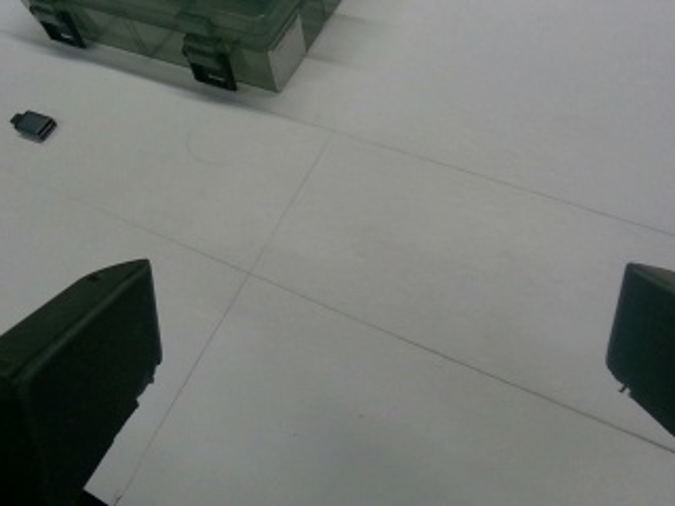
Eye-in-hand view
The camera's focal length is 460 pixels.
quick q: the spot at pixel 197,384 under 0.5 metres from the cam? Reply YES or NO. YES.
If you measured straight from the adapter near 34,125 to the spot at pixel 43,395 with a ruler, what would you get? Roughly 0.266 metres.
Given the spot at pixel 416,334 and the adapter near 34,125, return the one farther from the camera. The adapter near 34,125.
